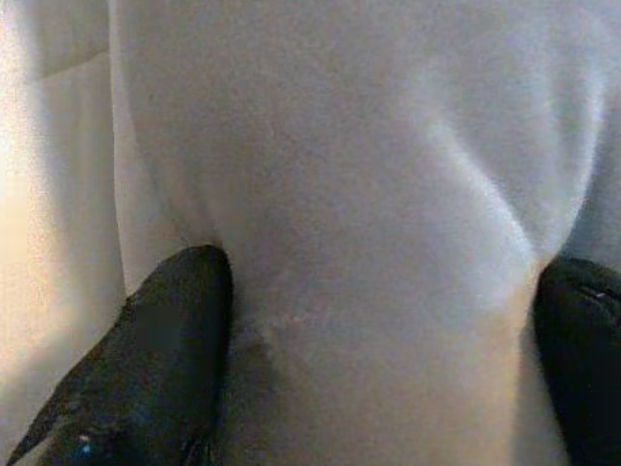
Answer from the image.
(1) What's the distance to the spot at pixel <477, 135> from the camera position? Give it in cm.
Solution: 8.3 cm.
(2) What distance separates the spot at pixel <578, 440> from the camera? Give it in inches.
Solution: 3.0 in.
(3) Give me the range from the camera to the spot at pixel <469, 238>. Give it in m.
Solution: 0.081 m.
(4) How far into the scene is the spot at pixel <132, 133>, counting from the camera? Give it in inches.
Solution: 4.6 in.
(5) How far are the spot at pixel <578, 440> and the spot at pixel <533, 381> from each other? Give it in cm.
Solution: 1.0 cm.
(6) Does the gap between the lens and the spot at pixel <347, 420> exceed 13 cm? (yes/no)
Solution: No.
